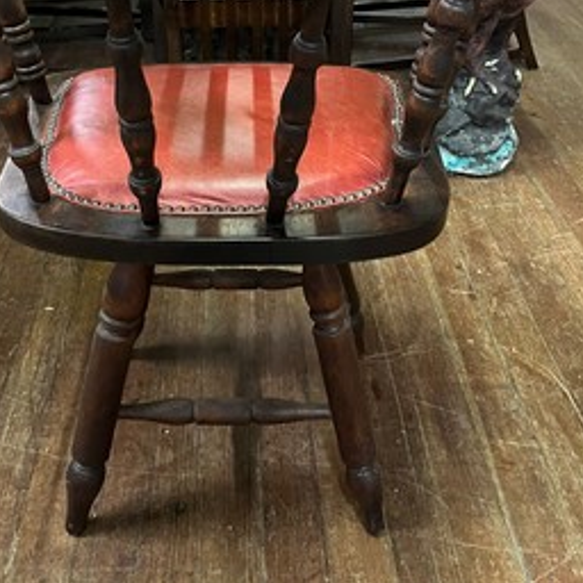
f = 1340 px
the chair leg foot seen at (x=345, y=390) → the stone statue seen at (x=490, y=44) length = 3.6 feet
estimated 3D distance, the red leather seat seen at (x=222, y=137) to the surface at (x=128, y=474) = 1.8 feet
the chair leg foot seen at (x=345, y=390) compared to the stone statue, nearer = the chair leg foot
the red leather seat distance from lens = 5.1 feet
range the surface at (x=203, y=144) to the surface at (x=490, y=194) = 3.6 feet
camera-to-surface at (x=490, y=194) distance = 8.3 feet
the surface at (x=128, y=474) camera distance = 6.0 feet
